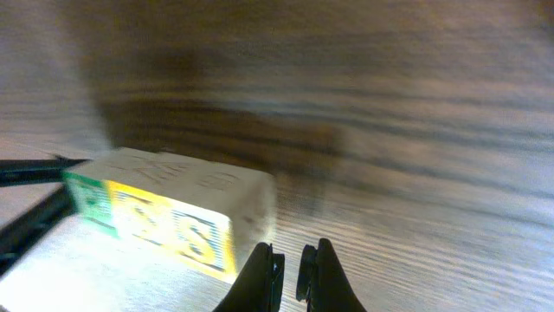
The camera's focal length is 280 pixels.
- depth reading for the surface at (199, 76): 10.8cm.
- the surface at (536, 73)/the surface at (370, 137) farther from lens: The surface at (370, 137).
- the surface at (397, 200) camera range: 9.0cm.
